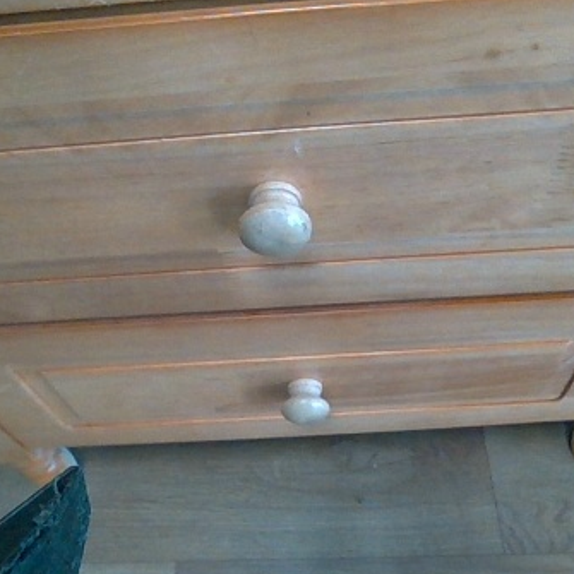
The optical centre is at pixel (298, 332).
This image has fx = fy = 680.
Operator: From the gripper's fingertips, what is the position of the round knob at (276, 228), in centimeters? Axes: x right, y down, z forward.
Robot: (-1.5, -5.6, 12.2)
